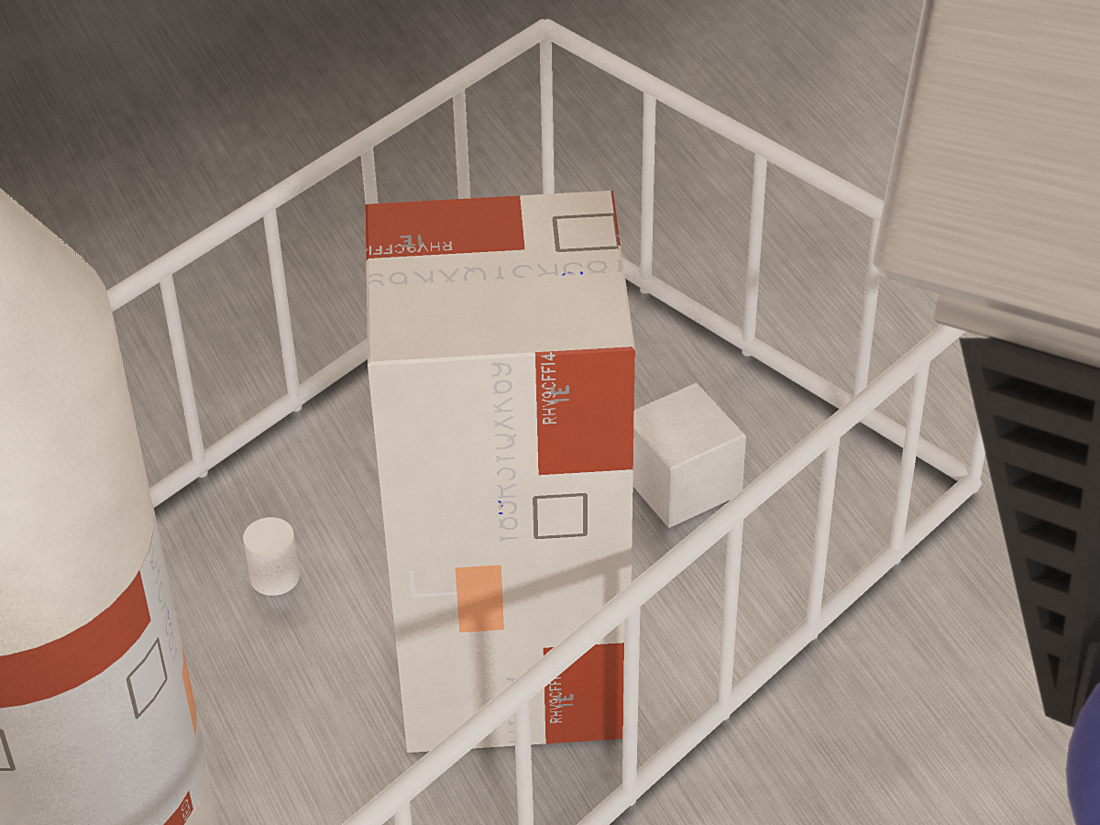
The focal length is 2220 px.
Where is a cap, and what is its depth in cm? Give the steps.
Location: (271, 555)
Edges: (265, 518), (277, 594)
Apparent size = sqrt((277 - 265)^2 + (594 - 518)^2) = 77 px
Physical size ≈ 2.8 cm
Distance = focal length * physical size / apparent size = 2220 * 2.8 / 77 = 80.7 cm
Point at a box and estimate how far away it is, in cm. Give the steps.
Location: (502, 452)
Edges: (379, 478), (633, 464)
Apparent size = sqrt((633 - 379)^2 + (478 - 464)^2) = 254 px
Physical size ≈ 7.6 cm
Distance = focal length * physical size / apparent size = 2220 * 7.6 / 254 = 66.4 cm
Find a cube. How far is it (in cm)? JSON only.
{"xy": [687, 455], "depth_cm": 81.0}
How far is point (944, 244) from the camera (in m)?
0.348
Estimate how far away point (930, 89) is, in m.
0.350
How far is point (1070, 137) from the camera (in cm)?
33.1
